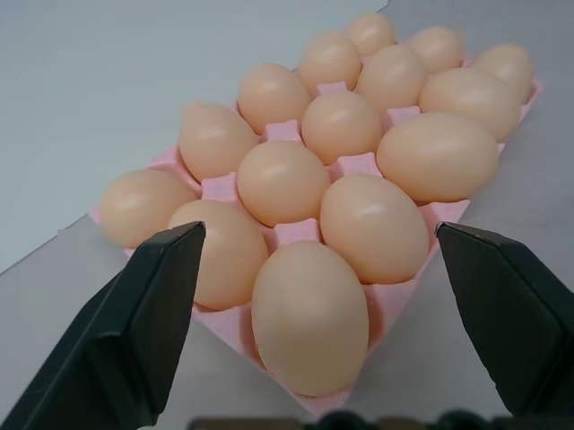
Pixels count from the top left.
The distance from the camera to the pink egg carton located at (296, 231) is 14.3 cm.
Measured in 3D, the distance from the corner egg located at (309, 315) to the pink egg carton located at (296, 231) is 4.4 cm.
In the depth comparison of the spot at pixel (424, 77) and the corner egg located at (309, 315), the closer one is the corner egg located at (309, 315).
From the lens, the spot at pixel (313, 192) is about 15.0 cm away.
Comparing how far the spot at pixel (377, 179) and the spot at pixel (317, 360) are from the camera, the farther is the spot at pixel (377, 179).
